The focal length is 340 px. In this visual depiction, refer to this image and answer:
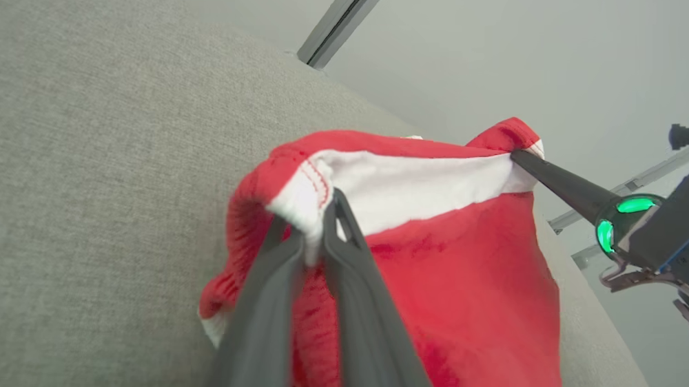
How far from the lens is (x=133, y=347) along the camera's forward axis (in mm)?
107

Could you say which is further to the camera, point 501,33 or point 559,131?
point 559,131

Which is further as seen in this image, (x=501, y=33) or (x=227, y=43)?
(x=501, y=33)

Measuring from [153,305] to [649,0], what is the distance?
94.2 centimetres

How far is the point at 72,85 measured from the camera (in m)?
0.141

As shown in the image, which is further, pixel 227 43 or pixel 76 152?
pixel 227 43

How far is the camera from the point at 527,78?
2.460 ft

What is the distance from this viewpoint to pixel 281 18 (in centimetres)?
56.5

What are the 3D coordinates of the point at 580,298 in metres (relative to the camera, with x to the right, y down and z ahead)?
(0.298, 0.133, 0.445)

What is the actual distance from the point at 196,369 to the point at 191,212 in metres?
0.063

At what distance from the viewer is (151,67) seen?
18.1 cm

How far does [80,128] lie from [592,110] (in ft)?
3.422

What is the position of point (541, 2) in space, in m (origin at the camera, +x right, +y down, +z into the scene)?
(0.365, -0.355, 0.618)

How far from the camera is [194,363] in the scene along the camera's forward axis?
4.63 inches

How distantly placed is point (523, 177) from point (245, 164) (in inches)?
9.03

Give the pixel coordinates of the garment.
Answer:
[475,296]

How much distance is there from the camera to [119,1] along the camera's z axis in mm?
197

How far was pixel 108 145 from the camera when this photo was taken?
0.137m
